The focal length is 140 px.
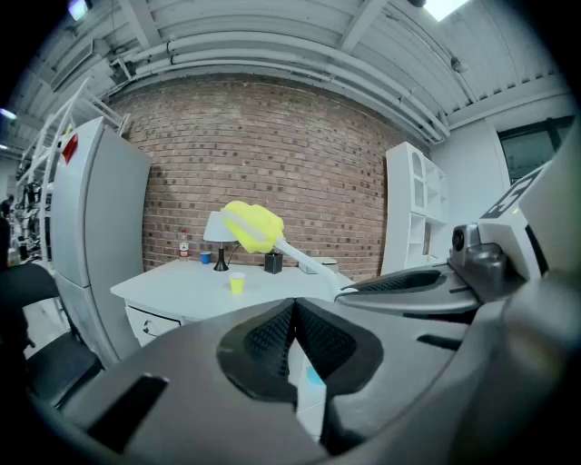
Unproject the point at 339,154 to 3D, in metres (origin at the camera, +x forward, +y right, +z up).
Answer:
(1.083, 0.421, 0.660)

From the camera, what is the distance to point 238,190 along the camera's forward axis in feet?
3.043

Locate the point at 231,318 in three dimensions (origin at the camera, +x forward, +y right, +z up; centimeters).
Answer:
(7.3, -3.7, -5.5)

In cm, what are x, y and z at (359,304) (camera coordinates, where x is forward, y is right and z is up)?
(9.0, 5.2, -5.7)

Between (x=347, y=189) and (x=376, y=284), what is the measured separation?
1154mm

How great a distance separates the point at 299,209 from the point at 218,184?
0.621 metres

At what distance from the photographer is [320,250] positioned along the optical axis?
42.71 inches

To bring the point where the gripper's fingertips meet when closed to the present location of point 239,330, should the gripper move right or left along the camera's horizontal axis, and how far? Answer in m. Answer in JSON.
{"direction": "left", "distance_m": 0.035}

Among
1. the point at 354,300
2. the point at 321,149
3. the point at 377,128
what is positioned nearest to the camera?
the point at 354,300

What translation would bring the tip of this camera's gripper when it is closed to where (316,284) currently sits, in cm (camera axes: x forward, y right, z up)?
(61.0, 13.1, -24.9)

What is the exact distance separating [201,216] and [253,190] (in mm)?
420

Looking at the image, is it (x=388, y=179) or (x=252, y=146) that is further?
(x=388, y=179)

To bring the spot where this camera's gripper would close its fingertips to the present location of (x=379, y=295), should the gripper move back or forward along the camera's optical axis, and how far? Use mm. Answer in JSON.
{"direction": "back", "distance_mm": 23}

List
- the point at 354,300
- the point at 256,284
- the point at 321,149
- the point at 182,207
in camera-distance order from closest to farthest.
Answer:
the point at 354,300 → the point at 256,284 → the point at 182,207 → the point at 321,149

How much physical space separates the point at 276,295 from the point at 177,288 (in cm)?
44.1

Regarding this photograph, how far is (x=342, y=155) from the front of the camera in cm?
109.1

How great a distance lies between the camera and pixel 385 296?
0.272 ft

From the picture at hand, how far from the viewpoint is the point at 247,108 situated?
89.5 centimetres

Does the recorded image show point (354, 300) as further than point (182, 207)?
No

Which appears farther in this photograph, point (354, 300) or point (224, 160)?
point (224, 160)

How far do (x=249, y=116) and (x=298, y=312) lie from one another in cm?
131.8

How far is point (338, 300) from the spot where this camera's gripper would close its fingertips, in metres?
0.035

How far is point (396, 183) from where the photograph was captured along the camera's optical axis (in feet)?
3.421

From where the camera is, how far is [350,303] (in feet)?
0.319

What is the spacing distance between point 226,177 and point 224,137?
33.4cm

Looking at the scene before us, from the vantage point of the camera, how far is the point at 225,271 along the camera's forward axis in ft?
2.555

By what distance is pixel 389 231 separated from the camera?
3.656ft
